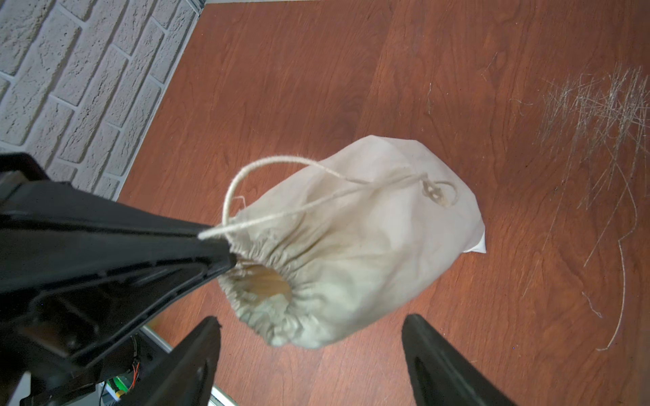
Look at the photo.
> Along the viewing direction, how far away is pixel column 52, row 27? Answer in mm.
about 445 mm
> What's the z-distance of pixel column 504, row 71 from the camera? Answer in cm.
about 33.9 cm
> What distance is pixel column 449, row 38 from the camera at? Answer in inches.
about 14.9 in
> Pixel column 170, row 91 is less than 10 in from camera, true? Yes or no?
no
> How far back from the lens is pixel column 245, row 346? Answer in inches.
about 14.4 in
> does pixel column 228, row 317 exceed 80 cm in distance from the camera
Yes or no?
no
